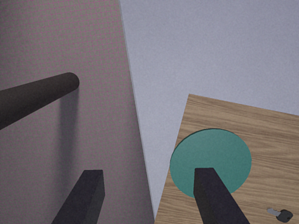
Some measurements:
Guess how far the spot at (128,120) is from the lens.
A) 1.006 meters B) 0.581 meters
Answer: A
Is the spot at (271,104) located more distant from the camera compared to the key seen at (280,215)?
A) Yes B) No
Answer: B
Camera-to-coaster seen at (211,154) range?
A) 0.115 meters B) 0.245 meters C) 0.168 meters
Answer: B
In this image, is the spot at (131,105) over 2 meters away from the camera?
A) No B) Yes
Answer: A
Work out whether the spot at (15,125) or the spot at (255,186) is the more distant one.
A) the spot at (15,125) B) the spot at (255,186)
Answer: A
